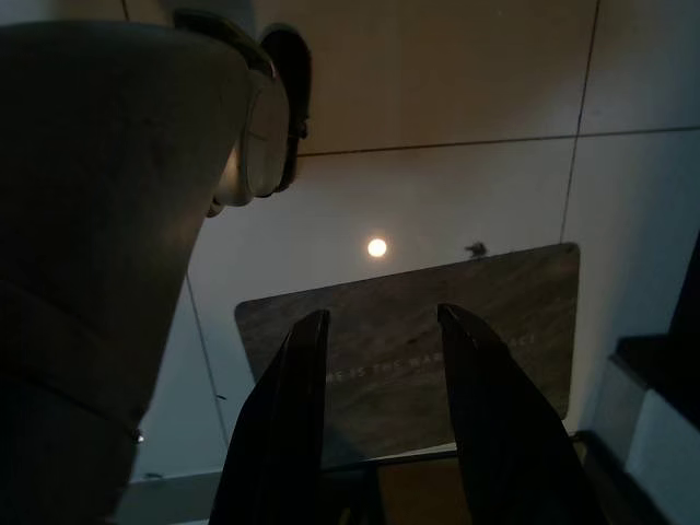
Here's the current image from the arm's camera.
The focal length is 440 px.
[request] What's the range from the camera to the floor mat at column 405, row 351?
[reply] 756mm
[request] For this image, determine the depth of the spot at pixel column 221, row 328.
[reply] 712mm
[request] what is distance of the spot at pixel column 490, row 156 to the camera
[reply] 635mm
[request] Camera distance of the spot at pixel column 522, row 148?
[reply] 634mm
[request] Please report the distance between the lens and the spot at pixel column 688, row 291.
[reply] 745mm
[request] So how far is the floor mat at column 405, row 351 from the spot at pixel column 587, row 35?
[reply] 536mm
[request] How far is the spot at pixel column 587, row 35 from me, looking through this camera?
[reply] 580mm
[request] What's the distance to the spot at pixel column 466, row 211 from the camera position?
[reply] 666mm
